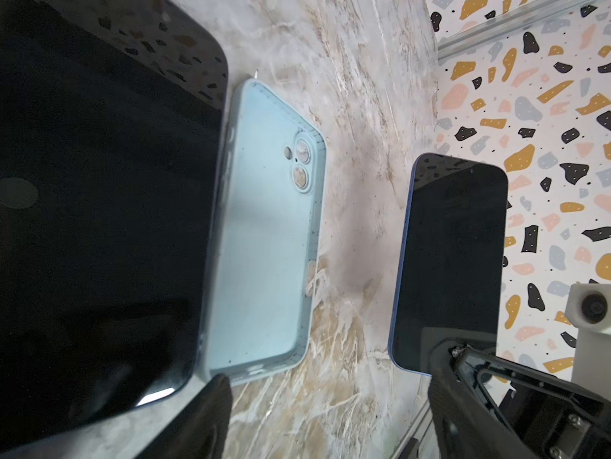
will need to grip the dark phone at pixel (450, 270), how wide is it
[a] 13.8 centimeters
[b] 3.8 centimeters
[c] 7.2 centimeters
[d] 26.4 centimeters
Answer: c
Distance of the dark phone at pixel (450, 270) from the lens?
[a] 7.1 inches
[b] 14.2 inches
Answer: a
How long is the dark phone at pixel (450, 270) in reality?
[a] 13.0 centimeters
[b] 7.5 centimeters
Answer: a
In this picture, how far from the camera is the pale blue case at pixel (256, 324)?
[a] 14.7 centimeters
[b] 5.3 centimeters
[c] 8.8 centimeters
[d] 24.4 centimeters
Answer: a
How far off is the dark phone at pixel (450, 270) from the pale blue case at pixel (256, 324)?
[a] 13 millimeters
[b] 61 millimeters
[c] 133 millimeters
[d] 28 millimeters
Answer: c
